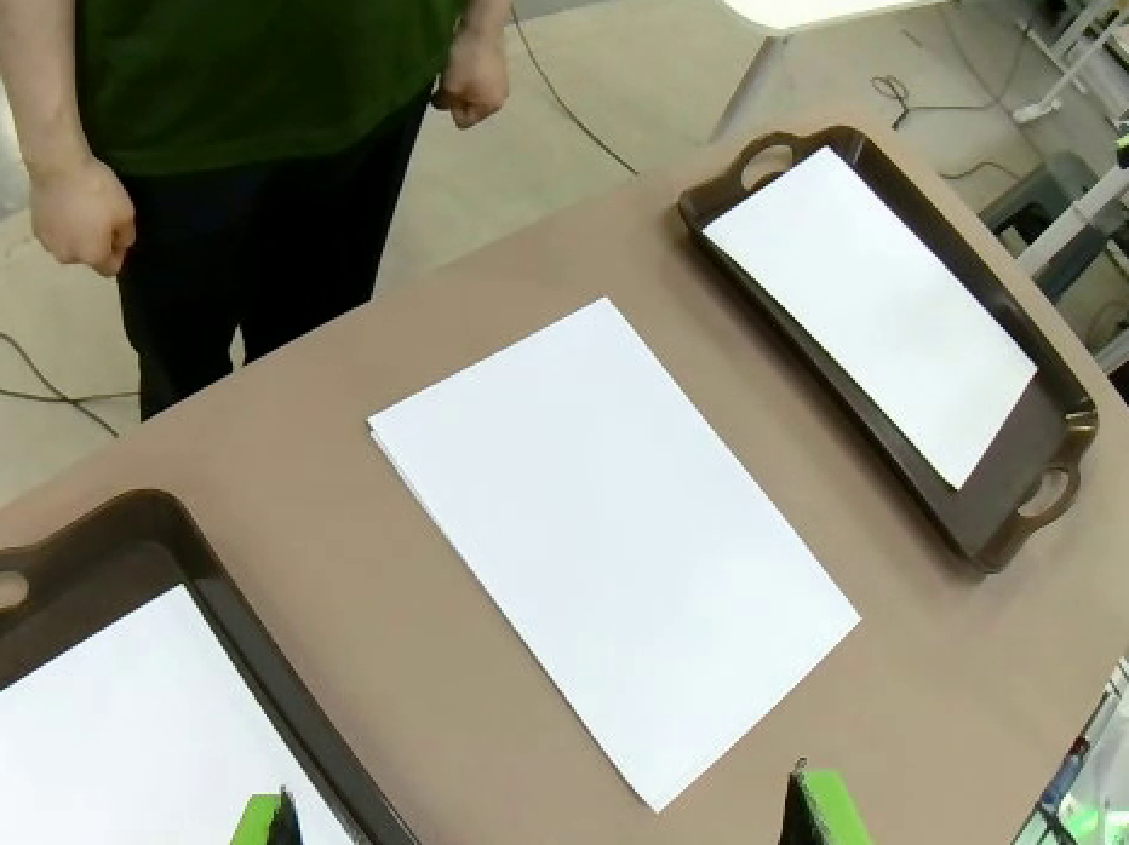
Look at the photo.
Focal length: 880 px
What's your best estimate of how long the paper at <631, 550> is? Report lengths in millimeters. I'd guess 302 mm.
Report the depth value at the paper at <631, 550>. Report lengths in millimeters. The paper at <631, 550> sits about 563 mm away.
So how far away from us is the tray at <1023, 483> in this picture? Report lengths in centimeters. Close to 66.5 cm.
